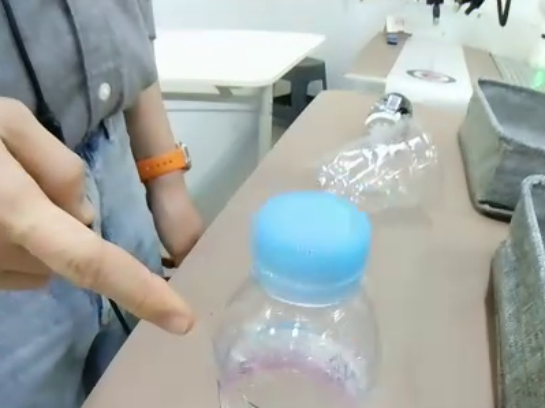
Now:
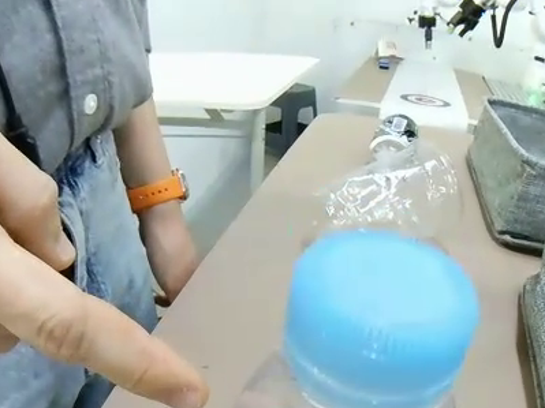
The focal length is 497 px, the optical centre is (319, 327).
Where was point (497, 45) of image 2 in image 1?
[502, 23]
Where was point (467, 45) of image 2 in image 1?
[476, 22]
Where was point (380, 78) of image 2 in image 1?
[388, 53]
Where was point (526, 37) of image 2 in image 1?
[534, 15]
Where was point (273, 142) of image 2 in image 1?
[283, 114]
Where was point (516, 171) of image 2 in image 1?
[495, 146]
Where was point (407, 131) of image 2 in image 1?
[401, 109]
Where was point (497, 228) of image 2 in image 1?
[478, 198]
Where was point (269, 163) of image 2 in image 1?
[276, 134]
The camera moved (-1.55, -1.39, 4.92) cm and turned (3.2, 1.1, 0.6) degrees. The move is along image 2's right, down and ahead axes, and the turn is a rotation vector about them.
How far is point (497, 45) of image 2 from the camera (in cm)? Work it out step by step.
Match in image 1: (502, 23)
Lens distortion: too large to triangulate
Depth ≈ 156.6 cm
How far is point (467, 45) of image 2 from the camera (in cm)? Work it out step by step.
Match in image 1: (476, 22)
Lens distortion: too large to triangulate
Depth ≈ 233.9 cm
